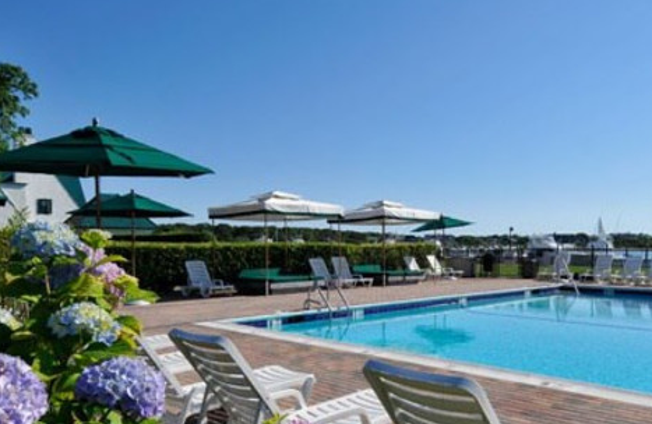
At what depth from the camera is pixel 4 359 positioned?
1.17 m

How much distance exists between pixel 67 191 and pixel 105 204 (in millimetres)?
29325

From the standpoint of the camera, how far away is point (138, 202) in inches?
664

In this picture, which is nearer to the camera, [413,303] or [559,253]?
[413,303]

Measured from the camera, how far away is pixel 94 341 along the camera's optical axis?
166 centimetres

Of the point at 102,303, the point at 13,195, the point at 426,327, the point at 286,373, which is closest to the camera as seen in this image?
the point at 102,303

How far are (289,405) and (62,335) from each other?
3.99m

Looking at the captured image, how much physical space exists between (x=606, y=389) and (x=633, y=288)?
1275 cm

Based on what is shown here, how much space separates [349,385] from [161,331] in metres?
4.83

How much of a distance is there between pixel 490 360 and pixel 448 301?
20.6 ft

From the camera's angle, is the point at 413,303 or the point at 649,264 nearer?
the point at 413,303

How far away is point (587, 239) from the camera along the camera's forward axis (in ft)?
97.8

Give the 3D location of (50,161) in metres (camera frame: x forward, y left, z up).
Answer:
(7.57, 3.33, 0.60)

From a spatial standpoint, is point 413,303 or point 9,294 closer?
point 9,294

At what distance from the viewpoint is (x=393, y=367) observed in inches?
90.7

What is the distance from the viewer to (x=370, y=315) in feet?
43.5

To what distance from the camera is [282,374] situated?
16.4 feet

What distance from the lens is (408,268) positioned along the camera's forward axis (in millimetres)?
20323

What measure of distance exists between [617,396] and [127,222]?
2487 cm

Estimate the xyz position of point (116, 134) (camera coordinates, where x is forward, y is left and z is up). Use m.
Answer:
(8.16, 2.76, 1.01)

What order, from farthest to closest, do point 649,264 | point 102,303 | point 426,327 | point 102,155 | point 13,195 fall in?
1. point 13,195
2. point 649,264
3. point 426,327
4. point 102,155
5. point 102,303

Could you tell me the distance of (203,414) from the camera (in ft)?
13.4

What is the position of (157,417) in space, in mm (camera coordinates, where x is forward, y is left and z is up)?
(1554, 443, -554)
